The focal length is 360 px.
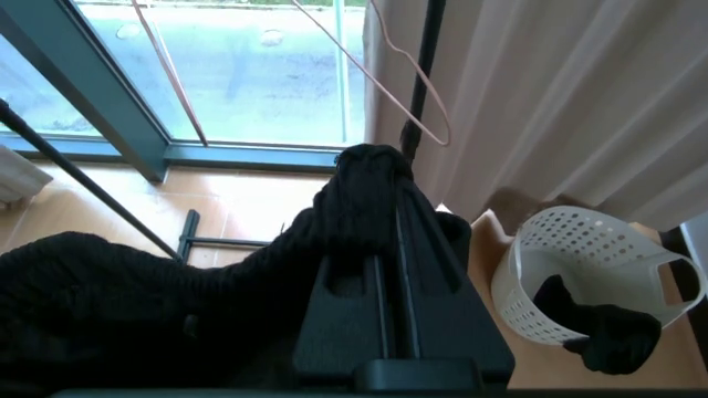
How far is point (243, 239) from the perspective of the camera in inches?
50.79

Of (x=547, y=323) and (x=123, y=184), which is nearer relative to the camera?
(x=547, y=323)

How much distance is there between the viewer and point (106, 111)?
1137 mm

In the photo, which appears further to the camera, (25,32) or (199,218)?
(199,218)

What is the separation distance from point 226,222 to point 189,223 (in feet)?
0.442

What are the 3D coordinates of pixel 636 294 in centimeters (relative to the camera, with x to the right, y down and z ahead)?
(81.1, 27.2, 100.4)

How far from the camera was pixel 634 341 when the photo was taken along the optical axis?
0.864m

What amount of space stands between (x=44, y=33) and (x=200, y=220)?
70.0 centimetres

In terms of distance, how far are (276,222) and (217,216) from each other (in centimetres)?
22.9

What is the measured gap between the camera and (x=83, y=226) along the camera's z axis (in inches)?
52.53

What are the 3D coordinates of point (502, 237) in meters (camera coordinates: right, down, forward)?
(0.522, 0.131, 1.233)

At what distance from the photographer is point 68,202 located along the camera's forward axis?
1.382 metres

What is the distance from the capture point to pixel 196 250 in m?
1.287

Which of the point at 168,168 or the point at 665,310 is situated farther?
the point at 168,168

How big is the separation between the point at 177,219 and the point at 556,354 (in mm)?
1375

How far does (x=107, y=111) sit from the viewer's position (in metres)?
1.142

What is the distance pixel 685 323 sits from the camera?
1125mm

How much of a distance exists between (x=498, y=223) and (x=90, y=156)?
1.625 meters

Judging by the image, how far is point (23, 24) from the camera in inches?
34.60

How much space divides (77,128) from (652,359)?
2.258 m

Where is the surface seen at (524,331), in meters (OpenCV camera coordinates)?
(0.513, 0.392, 1.051)
